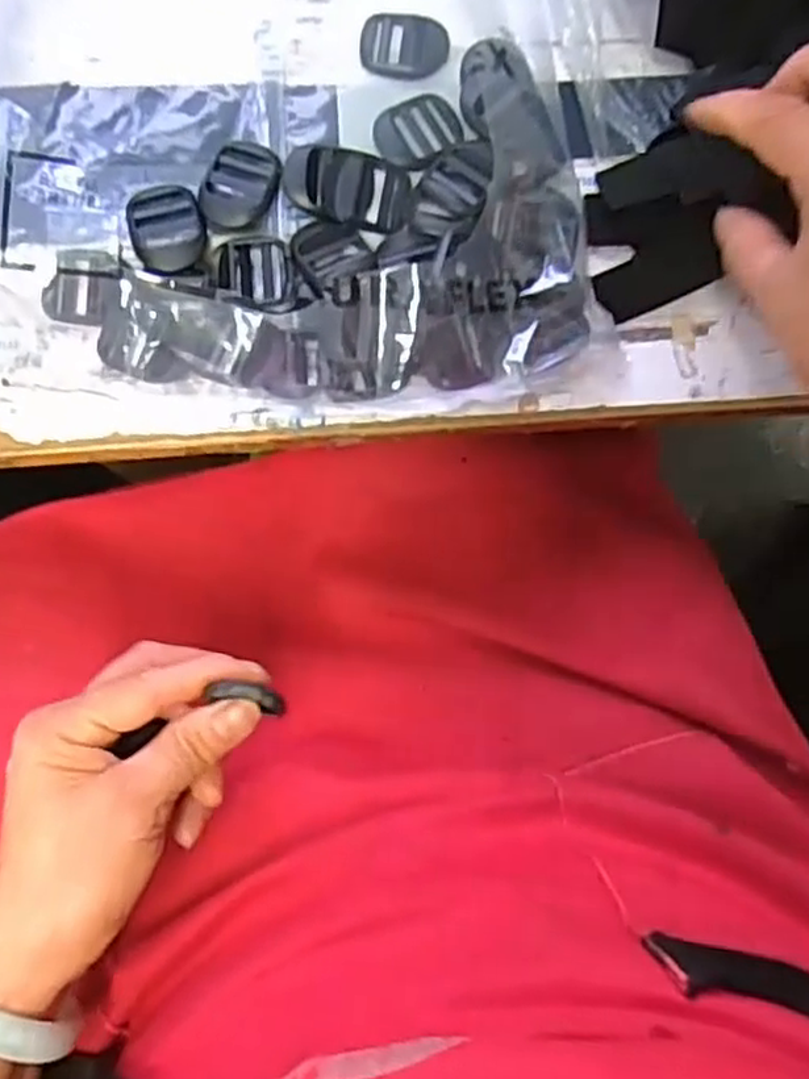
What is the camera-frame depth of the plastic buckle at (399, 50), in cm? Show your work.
Edges: (359, 46), (450, 46)
Physical span across the view ≈ 4.1 cm
Apparent span = 450 - 359 = 91 px
Focal length ≈ 850 px
Depth = focal length · physical span / apparent span = 850 · 4.1 / 91 = 38.3 cm
